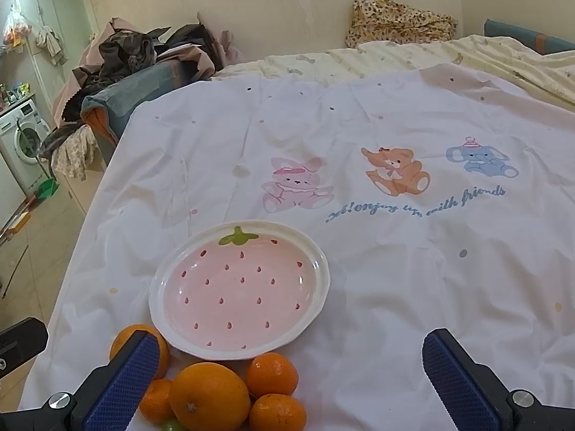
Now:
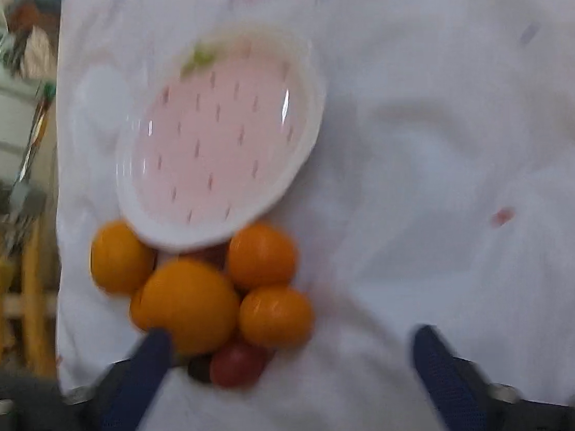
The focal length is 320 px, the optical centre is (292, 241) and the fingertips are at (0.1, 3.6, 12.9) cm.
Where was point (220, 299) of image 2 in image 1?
[241, 394]
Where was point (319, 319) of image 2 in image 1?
[308, 422]
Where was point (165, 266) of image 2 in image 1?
[196, 364]
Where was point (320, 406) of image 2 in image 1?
out of view
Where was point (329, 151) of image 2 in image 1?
[322, 323]
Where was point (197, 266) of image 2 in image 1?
[225, 367]
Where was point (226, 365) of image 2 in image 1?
out of view
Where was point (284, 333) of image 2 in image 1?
[288, 423]
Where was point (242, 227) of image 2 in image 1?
[261, 354]
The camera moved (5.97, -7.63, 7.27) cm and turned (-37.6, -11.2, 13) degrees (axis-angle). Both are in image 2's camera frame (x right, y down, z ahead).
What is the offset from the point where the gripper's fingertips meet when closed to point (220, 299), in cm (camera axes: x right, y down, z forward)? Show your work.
Same point in image 1: (241, 394)
Lens distortion: too large to triangulate
Depth by eye ≈ 17.8 cm
Right of the camera = (x - centre x) * depth / focal length = (220 - 292) * 17.8 / 320 = -4.0 cm
Down from the camera = (y - centre y) * depth / focal length = (299 - 241) * 17.8 / 320 = 3.2 cm
From the fingertips = (right, down, depth) - fingertips = (-4.0, 3.2, 17.8) - (0.1, 3.6, 12.9) = (-4.1, -0.4, 4.9) cm
Between the fingers? no
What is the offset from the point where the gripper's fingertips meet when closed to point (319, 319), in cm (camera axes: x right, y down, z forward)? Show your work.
Same point in image 1: (308, 422)
Lens distortion: too large to triangulate
Depth by eye ≈ 18.1 cm
Right of the camera = (x - centre x) * depth / focal length = (319 - 292) * 18.1 / 320 = 1.5 cm
Down from the camera = (y - centre y) * depth / focal length = (319 - 241) * 18.1 / 320 = 4.4 cm
From the fingertips = (right, down, depth) - fingertips = (1.5, 4.4, 18.1) - (0.1, 3.6, 12.9) = (1.4, 0.8, 5.2) cm
Between the fingers? no
